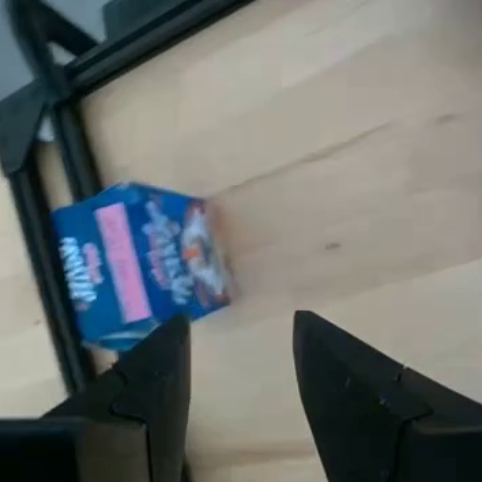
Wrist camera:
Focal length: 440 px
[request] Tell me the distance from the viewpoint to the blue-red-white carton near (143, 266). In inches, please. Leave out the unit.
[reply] 8.1
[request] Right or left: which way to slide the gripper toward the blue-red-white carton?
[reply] left
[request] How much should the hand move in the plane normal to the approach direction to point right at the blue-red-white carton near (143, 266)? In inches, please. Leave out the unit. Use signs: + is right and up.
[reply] -1.4, -0.9
